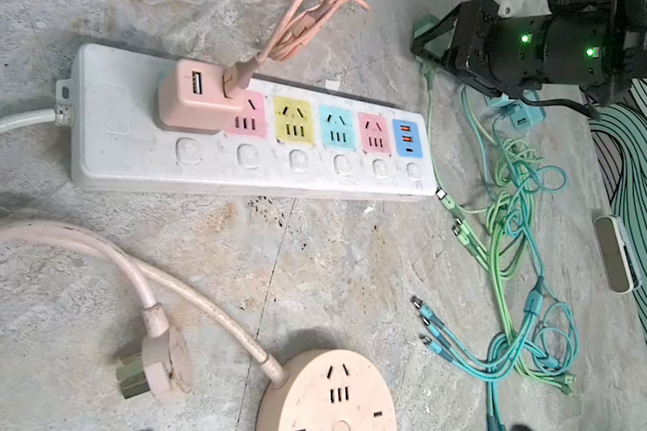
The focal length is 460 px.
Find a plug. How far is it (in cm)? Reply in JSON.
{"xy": [201, 106], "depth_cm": 25.5}
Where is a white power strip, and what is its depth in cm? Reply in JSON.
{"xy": [310, 143], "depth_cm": 35.1}
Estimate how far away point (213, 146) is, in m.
0.30
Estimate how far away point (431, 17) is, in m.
0.56
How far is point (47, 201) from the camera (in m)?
0.26
